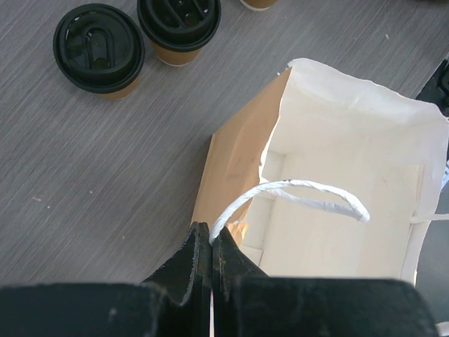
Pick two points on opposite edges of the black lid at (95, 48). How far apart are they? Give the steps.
Physical span ≈ 8.7 cm
Endpoints: (54, 48), (143, 48)
Span in the image = 143 - 54 = 89 px
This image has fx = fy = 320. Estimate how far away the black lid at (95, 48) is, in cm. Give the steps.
Depth = focal length * physical span / span in the image = 320 * 8.7 / 89 = 31.3 cm
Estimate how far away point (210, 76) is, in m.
0.434
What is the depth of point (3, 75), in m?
0.390
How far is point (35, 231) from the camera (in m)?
0.403
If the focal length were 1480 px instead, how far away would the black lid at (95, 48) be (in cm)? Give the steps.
Depth = focal length * physical span / span in the image = 1480 * 8.7 / 89 = 144.7 cm
